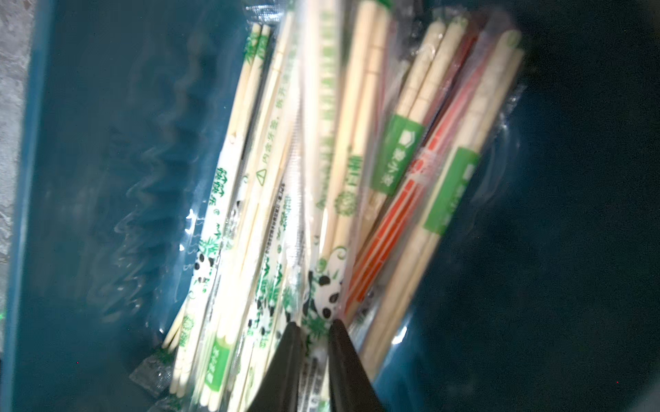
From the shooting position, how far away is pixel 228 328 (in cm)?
11.9

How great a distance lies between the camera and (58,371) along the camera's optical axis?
0.10m

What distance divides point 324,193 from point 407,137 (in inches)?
1.48

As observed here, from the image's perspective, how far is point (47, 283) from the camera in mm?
85

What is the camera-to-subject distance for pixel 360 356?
0.241 ft

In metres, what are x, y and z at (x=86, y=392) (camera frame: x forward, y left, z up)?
(0.118, 0.118, -0.091)

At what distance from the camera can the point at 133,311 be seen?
0.425 ft

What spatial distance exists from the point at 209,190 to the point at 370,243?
0.09 m

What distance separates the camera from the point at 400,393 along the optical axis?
0.367 ft

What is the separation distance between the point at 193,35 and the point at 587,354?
15.9 centimetres

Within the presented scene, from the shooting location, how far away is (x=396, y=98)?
0.09 m

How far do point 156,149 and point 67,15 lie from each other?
4.7 centimetres

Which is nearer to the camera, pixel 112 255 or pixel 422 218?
pixel 422 218

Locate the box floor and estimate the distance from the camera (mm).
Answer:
(550,261), 73 mm

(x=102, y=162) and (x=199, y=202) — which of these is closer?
(x=102, y=162)

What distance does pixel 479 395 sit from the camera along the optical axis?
8.0 cm

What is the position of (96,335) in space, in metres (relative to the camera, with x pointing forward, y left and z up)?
(0.116, 0.111, -0.062)

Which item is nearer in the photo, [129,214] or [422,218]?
[422,218]
